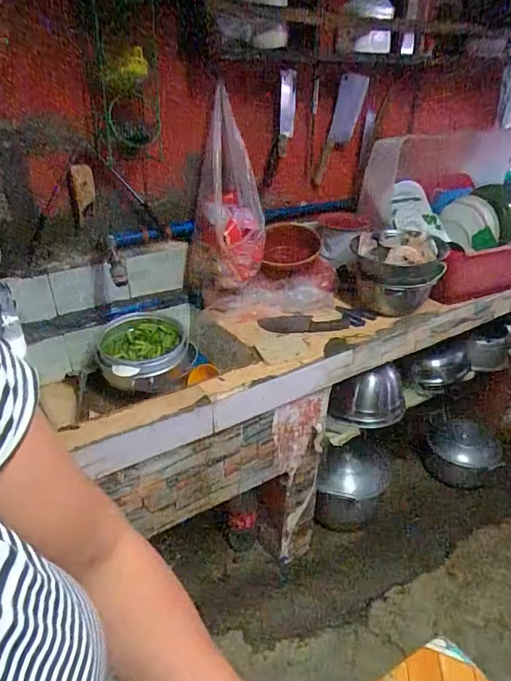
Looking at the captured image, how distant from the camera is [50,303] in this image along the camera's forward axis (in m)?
1.221

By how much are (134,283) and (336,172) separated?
760 mm

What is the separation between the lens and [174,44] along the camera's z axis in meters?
1.042

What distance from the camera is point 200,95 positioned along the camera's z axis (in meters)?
1.160

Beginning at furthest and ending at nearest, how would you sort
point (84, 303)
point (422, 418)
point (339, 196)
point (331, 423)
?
point (422, 418)
point (339, 196)
point (331, 423)
point (84, 303)

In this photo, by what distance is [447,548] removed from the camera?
1623mm

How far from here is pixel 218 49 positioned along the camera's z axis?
3.930ft

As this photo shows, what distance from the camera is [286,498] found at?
142.4 cm

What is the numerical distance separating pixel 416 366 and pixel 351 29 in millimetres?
1057

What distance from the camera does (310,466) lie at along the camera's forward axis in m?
1.377

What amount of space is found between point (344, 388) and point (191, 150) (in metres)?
0.811

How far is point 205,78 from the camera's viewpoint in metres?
1.165

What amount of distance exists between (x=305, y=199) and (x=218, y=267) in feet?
1.619

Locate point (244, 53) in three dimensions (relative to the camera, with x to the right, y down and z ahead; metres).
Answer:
(-0.028, -0.713, 1.141)

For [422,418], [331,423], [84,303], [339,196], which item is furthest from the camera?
[422,418]

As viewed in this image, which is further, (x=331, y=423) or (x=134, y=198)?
(x=331, y=423)

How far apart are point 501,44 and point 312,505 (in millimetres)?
1879

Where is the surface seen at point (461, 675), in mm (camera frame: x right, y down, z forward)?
(270, 440, 605)

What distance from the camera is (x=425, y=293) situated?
4.269ft

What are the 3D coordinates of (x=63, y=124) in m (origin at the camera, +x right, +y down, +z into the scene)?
(-0.439, -0.494, 1.053)

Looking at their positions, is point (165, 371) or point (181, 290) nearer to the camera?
point (165, 371)

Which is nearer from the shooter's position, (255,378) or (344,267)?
(255,378)

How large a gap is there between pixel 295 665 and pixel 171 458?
0.758 meters
